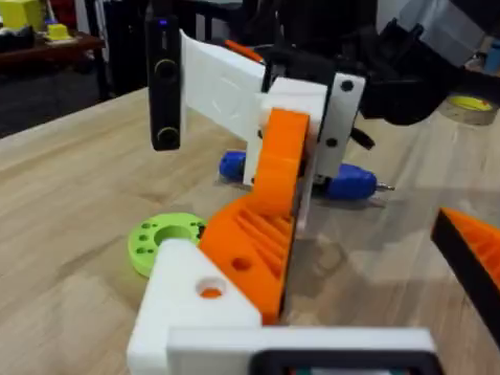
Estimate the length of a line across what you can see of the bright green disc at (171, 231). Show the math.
Actual size ≈ 8.3 cm
Edges: (131, 258), (195, 216)
Size in the image = sqrt((195 - 131)^2 + (258 - 216)^2) = 77 px
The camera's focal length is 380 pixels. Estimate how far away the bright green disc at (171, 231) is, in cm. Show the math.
Depth = focal length * actual size / size in the image = 380 * 8.3 / 77 = 41.0 cm
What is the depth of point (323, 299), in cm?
36.2
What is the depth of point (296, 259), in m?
0.403
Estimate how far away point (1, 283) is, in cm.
35.0
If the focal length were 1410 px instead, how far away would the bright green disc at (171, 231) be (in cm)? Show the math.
Depth = focal length * actual size / size in the image = 1410 * 8.3 / 77 = 152.0 cm
